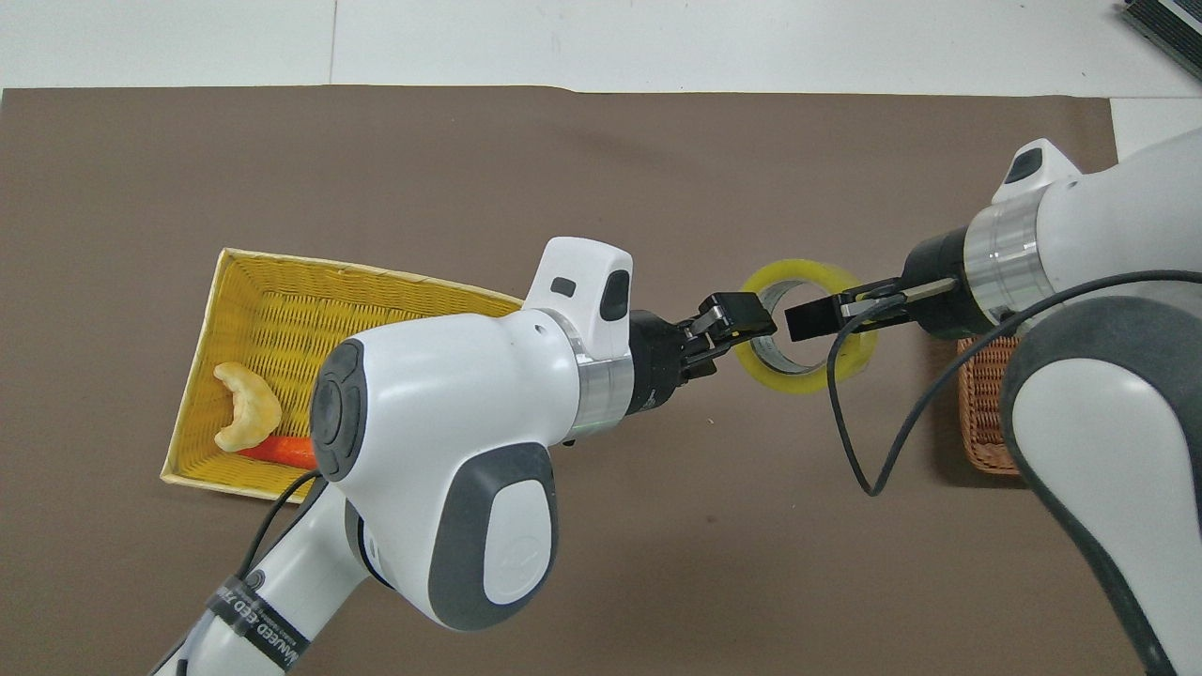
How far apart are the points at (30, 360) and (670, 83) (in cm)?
96.0
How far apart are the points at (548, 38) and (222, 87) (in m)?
0.477
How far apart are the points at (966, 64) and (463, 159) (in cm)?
74.9
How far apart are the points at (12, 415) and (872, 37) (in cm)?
131.0
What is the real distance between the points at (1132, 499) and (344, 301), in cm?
83.1
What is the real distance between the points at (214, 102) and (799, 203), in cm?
85.3
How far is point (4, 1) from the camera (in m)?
0.962
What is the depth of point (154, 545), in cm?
82.5
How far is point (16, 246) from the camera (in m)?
0.892
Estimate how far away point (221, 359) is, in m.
0.818
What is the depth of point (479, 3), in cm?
95.1
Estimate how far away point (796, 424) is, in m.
0.868
